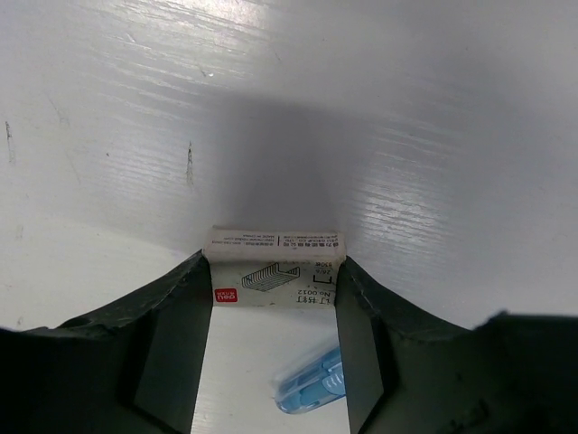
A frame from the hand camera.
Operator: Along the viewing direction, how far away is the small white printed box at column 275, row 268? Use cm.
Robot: 13.5cm.
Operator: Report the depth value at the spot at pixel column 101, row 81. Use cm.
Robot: 11.4cm.
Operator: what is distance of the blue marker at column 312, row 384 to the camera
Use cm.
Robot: 18.5cm.
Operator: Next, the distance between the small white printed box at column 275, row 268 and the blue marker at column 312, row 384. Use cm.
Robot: 8.5cm.
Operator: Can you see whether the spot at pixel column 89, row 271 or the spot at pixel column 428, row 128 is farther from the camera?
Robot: The spot at pixel column 89, row 271.
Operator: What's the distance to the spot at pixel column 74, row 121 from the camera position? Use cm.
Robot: 12.2cm.
